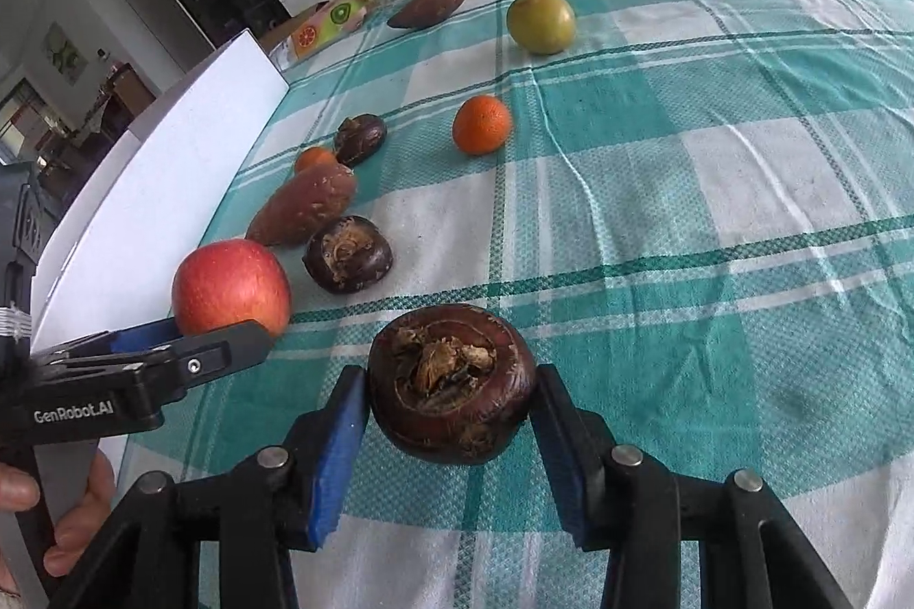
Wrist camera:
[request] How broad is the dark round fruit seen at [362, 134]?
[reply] 4.0 centimetres
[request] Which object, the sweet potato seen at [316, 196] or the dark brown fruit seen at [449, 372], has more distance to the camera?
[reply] the sweet potato
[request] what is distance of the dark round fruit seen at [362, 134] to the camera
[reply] 27.0 centimetres
